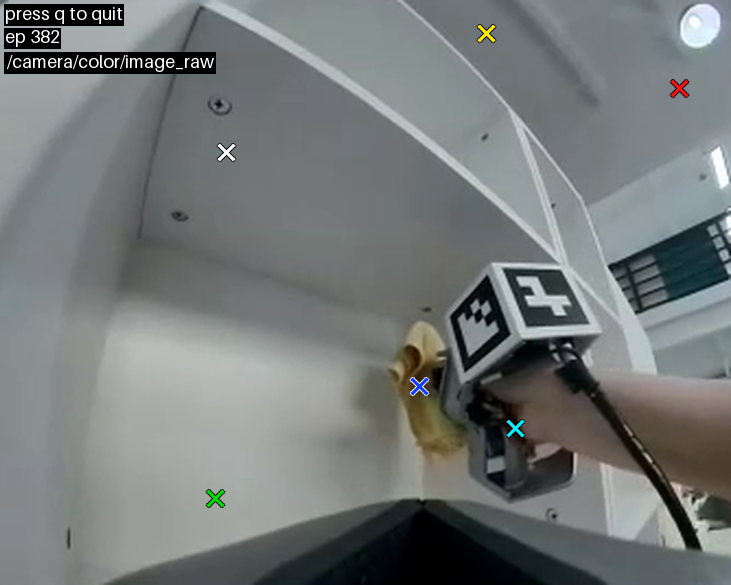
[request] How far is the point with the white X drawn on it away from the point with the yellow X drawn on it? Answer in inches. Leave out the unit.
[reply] 129.6
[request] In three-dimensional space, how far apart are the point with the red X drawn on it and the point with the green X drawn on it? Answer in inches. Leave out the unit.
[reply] 180.2
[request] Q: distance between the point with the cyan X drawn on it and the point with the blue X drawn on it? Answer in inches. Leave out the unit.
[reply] 5.6
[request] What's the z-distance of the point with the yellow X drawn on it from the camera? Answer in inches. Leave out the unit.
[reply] 95.9
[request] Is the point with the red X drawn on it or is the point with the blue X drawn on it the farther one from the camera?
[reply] point with the red X drawn on it
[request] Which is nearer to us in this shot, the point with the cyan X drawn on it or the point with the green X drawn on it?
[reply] point with the cyan X drawn on it
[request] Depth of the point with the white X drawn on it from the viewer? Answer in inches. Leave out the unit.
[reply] 9.3
